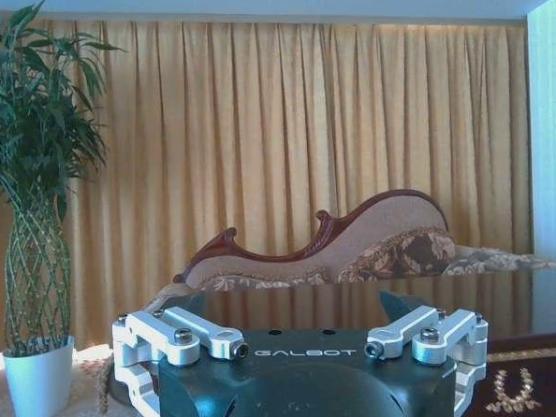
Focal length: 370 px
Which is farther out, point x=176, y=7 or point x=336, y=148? point x=336, y=148
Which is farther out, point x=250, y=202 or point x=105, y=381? point x=250, y=202
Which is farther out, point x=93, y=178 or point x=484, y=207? point x=484, y=207
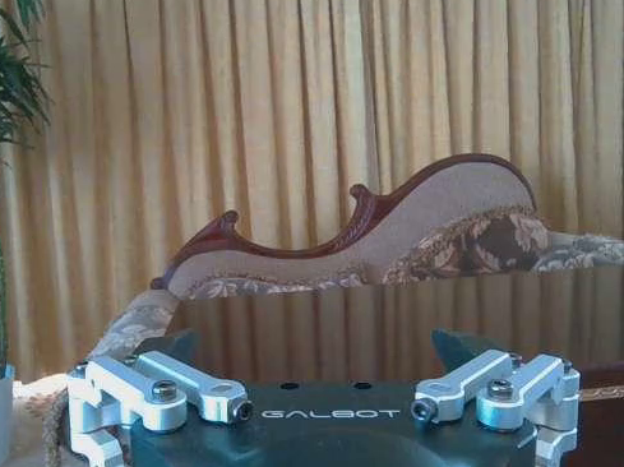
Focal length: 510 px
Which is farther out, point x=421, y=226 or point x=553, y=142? point x=553, y=142
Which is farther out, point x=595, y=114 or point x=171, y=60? point x=595, y=114
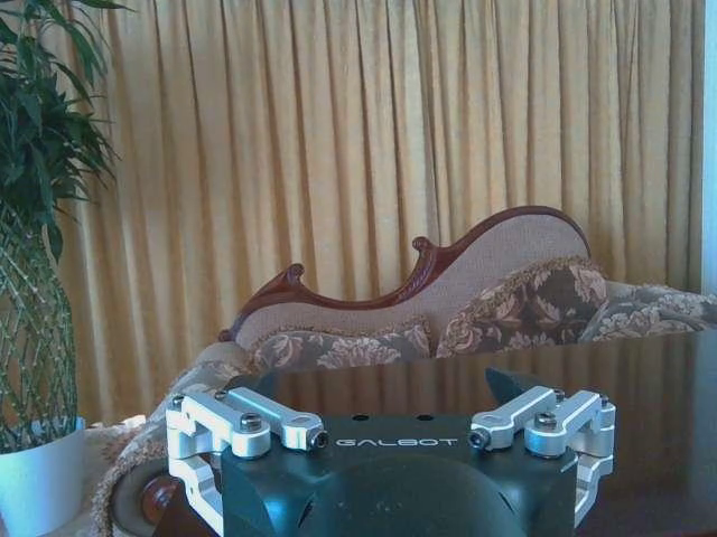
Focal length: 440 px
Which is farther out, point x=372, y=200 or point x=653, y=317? point x=372, y=200
